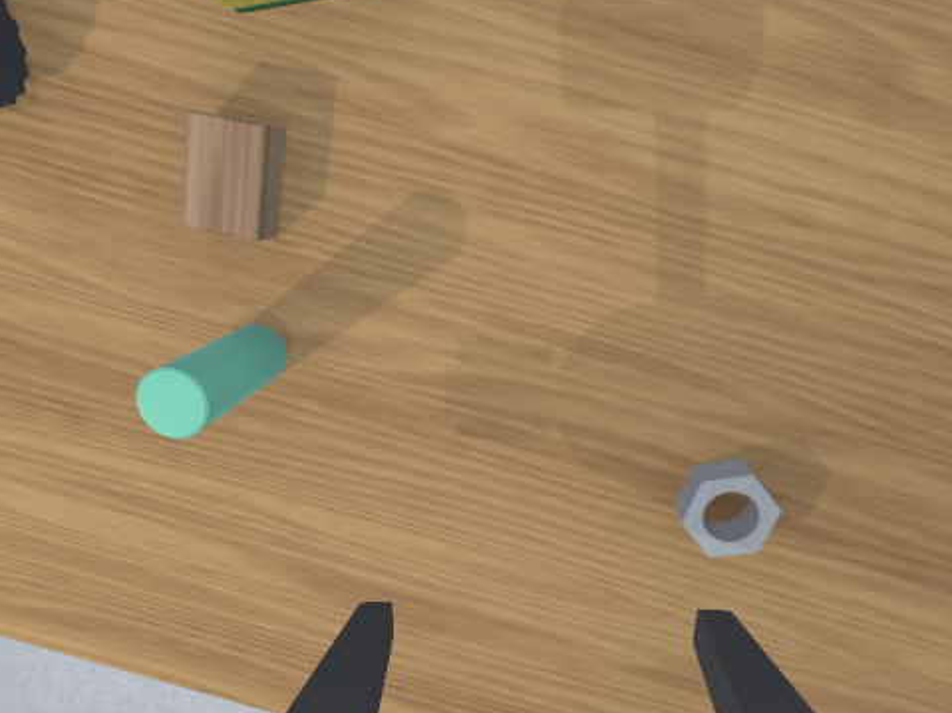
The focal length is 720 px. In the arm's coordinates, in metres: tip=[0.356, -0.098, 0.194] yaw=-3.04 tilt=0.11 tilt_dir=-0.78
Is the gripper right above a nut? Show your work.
Nut: pixel (736, 529)
Spot straight below the gripper: (550, 412)
Offset right in the picture: about 0.074 m
Offset up in the picture: about -0.042 m
Picture right, in the arm's axes = (cos(yaw), sin(yaw)) = (cos(-3.04), sin(-3.04)) = (-0.995, -0.101)
Picture up, in the arm's axes = (-sin(yaw), cos(yaw)) = (0.101, -0.995)
Move = offset right * picture right + offset up * picture up = 0.074 * (-0.995, -0.101) + (-0.042) * (0.101, -0.995) = (-0.078, 0.034) m
New position = tip + move = (0.356, -0.098) + (-0.078, 0.034) = (0.278, -0.064) m
Length of the move = sqrt((-0.078)^2 + 0.034^2) = 0.085 m
Lined up (within 0.02 m)? 0.085 >= 0.02, so no
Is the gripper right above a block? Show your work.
Block: pixel (233, 175)
Spot straight below the gripper: (550, 412)
Offset right in the picture: about -0.111 m
Offset up in the picture: about 0.086 m
Picture right, in the arm's axes = (cos(yaw), sin(yaw)) = (cos(-3.04), sin(-3.04)) = (-0.995, -0.101)
Picture up, in the arm's axes = (-sin(yaw), cos(yaw)) = (0.101, -0.995)
Move = offset right * picture right + offset up * picture up = -0.111 * (-0.995, -0.101) + 0.086 * (0.101, -0.995) = (0.119, -0.074) m
New position = tip + move = (0.356, -0.098) + (0.119, -0.074) = (0.475, -0.172) m
Length of the move = sqrt(0.119^2 + (-0.074)^2) = 0.140 m
Lined up (within 0.02 m)? 0.140 >= 0.02, so no
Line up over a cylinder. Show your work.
Cylinder: pixel (209, 380)
Spot straight below the gripper: (550, 412)
Offset right in the picture: about -0.107 m
Offset up in the picture: about 0.026 m
Picture right, in the arm's axes = (cos(yaw), sin(yaw)) = (cos(-3.04), sin(-3.04)) = (-0.995, -0.101)
Picture up, in the arm's axes = (-sin(yaw), cos(yaw)) = (0.101, -0.995)
Move = offset right * picture right + offset up * picture up = -0.107 * (-0.995, -0.101) + 0.026 * (0.101, -0.995) = (0.109, -0.015) m
New position = tip + move = (0.356, -0.098) + (0.109, -0.015) = (0.465, -0.113) m
Length of the move = sqrt(0.109^2 + (-0.015)^2) = 0.110 m
Lined up before moving (within 0.02 m)? 0.110 >= 0.02, so no
